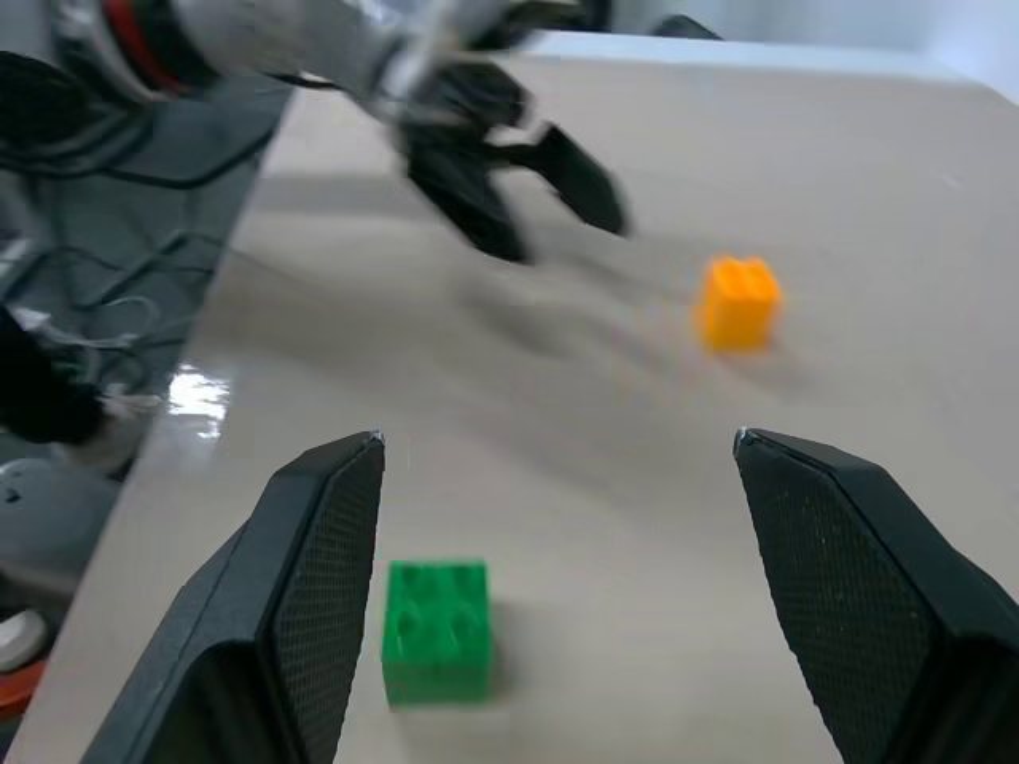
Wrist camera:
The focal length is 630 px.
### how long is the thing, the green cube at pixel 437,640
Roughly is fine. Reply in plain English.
Lengthwise, the green cube at pixel 437,640 comes in at around 4 centimetres.

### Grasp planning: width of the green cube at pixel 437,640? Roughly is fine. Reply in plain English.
To grasp the green cube at pixel 437,640, the gripper must open about 3 centimetres.

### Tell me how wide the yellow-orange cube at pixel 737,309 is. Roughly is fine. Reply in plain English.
The physical width of the yellow-orange cube at pixel 737,309 comes out to 4 centimetres.

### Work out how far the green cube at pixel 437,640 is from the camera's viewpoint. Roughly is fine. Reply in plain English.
The estimated depth of the green cube at pixel 437,640 from the camera is 17 centimetres.

